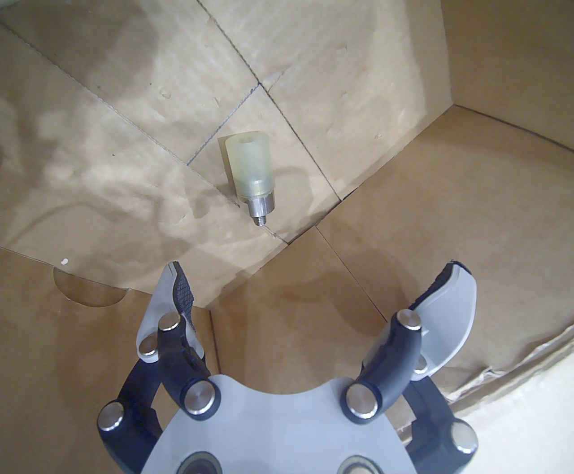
Is it more than 22 cm from the camera to the point at column 206, row 102?
(A) No
(B) Yes
(A) No

How far is the point at column 249, row 117 from me, looking through this camera?
(A) 12.3 cm
(B) 19.6 cm
(C) 31.2 cm
(A) 12.3 cm

In this picture, how far from the camera is the point at column 335, row 142?
(A) 15.1 cm
(B) 30.3 cm
(A) 15.1 cm

